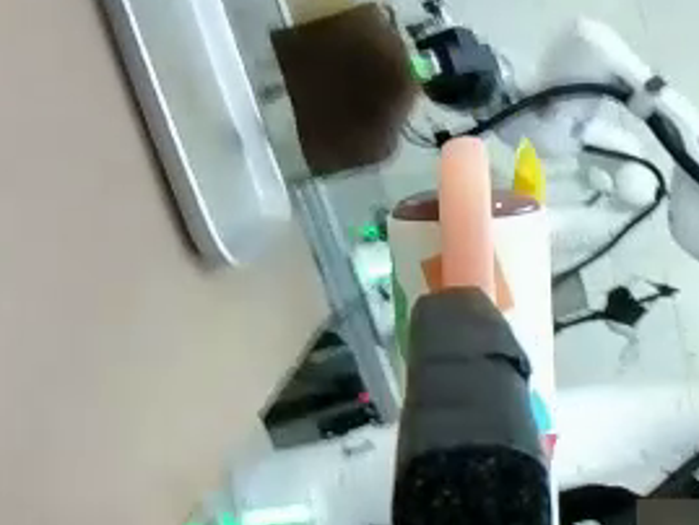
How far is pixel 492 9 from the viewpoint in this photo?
4.008 m

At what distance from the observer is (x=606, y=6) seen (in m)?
3.892

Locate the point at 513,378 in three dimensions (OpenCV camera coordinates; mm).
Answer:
(22, 15, 122)

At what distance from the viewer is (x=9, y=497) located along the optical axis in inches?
18.03

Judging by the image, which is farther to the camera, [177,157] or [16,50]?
[177,157]

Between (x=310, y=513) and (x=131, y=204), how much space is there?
484mm

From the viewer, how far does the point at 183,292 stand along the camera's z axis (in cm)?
77.2

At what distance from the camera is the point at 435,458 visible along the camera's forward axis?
104mm

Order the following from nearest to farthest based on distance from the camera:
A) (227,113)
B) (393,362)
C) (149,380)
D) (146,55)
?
(149,380) → (146,55) → (227,113) → (393,362)

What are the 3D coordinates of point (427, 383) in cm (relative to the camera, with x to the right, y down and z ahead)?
(1.0, 1.6, 12.1)

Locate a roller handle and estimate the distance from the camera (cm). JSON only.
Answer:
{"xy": [474, 482], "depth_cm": 10.3}

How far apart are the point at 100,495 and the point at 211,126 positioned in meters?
0.522

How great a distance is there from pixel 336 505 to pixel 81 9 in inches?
24.30

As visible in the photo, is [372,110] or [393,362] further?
[393,362]

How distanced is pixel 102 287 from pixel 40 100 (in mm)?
137

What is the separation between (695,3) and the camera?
3.785 metres

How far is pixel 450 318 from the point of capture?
14.0 cm

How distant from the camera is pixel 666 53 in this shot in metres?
3.872
